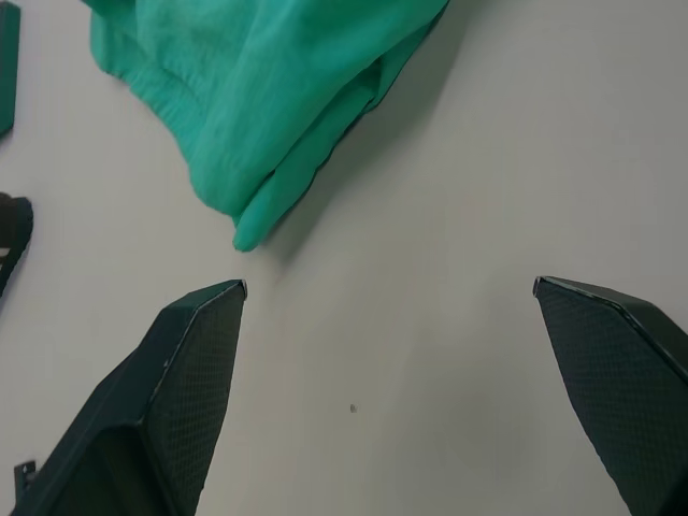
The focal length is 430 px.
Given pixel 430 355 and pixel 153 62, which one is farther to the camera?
pixel 153 62

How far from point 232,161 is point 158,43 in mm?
97

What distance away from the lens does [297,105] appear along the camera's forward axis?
144mm

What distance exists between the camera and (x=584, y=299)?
0.081m

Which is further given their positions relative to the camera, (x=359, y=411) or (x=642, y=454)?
(x=359, y=411)

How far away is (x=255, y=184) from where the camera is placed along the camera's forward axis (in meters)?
0.168

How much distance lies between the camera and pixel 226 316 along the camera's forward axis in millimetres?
87

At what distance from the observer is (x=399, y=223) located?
6.34 inches

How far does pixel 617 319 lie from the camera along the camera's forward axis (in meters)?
0.071

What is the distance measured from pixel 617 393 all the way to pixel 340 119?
0.130 m

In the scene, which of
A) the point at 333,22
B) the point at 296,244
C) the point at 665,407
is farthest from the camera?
the point at 296,244

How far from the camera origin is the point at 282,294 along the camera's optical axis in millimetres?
198

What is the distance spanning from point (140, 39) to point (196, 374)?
211 millimetres

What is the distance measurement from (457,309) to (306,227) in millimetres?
82

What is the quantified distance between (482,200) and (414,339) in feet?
0.174

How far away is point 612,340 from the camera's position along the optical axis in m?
0.073

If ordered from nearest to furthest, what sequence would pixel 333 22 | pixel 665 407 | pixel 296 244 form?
1. pixel 665 407
2. pixel 333 22
3. pixel 296 244

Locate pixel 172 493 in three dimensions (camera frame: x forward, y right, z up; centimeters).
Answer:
(6.2, -2.5, -3.5)

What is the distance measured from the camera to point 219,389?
0.271 feet

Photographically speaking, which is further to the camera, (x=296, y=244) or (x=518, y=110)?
(x=296, y=244)

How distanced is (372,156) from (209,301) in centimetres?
11.4

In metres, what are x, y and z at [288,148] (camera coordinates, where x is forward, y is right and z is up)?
(0.160, -0.020, 0.041)

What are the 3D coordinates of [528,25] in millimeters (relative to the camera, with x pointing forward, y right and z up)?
(138, 62, 77)
